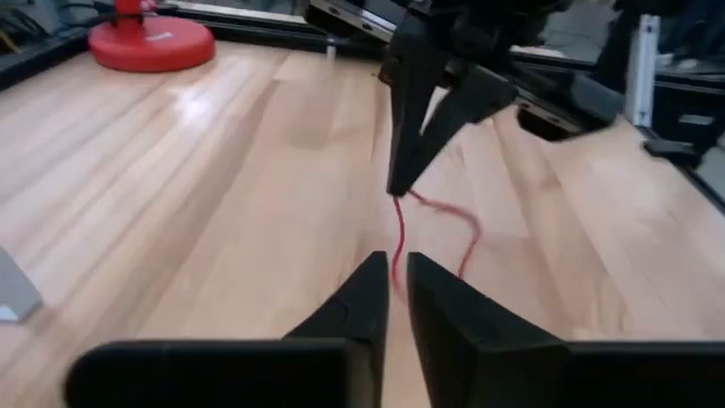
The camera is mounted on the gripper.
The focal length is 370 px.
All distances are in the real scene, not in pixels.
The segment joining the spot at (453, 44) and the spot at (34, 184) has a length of 13 inches.
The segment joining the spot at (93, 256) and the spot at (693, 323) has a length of 16 inches.
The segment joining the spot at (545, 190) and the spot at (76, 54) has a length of 23 inches.
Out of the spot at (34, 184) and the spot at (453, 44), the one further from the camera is the spot at (34, 184).
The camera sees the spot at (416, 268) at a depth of 4 inches.
